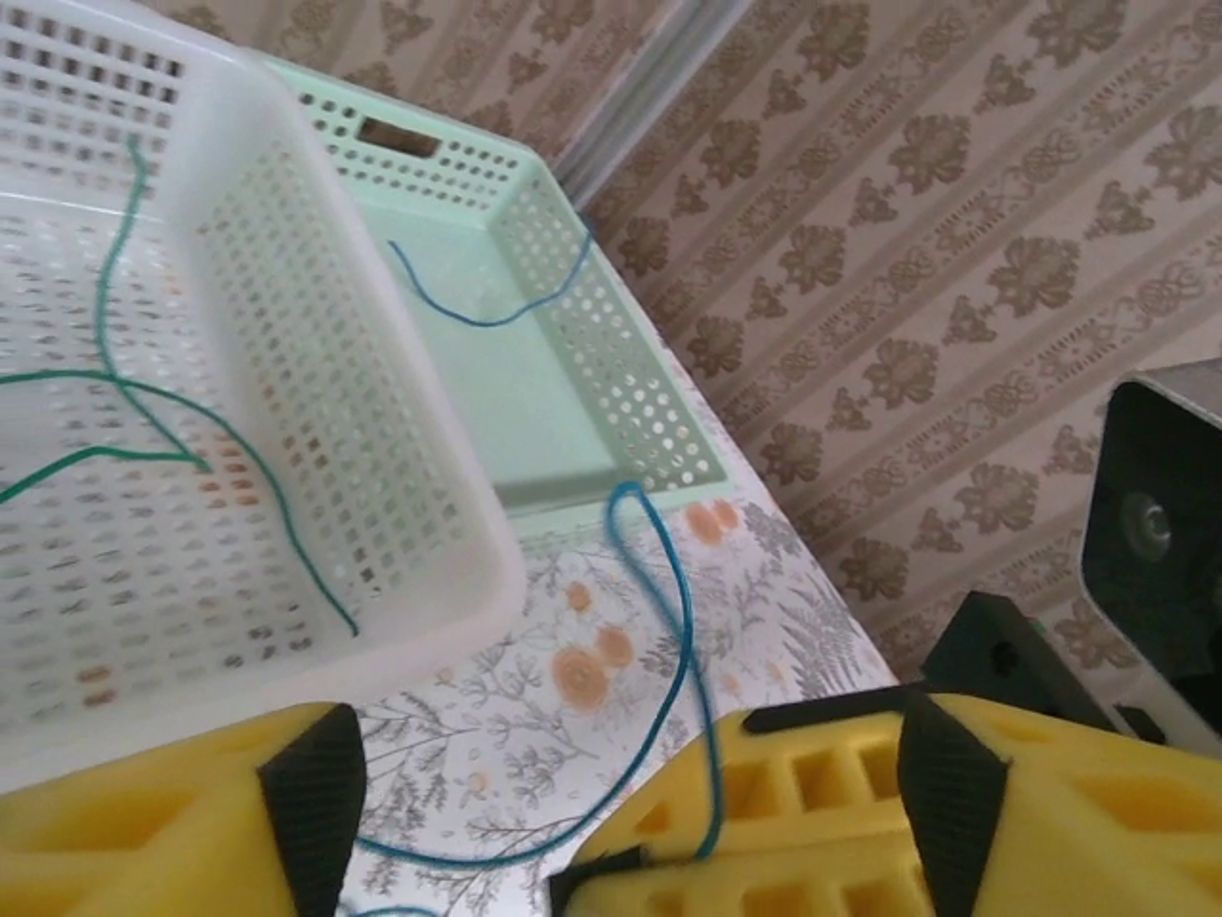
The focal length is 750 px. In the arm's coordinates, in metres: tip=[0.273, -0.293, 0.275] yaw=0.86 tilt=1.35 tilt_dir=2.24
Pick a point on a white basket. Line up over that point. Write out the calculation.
White basket: pixel (163, 612)
Going straight down, the gripper lands: below the image
Error right in the image: about -0.047 m
Error up in the image: about 0.139 m
Image right, in the arm's axes = (cos(yaw), sin(yaw)) = (cos(0.86), sin(0.86)) = (0.652, 0.758)
Image up, in the arm's axes = (-sin(yaw), cos(yaw)) = (-0.758, 0.652)
Move = error right * image right + error up * image up = -0.047 * (0.652, 0.758) + 0.139 * (-0.758, 0.652) = (-0.136, 0.055) m
Target = tip + move = (0.273, -0.293) + (-0.136, 0.055) = (0.137, -0.238) m
Length of the move = sqrt((-0.136)^2 + 0.055^2) = 0.147 m
Lined up before moving (within 0.02 m)? 0.147 >= 0.02, so no
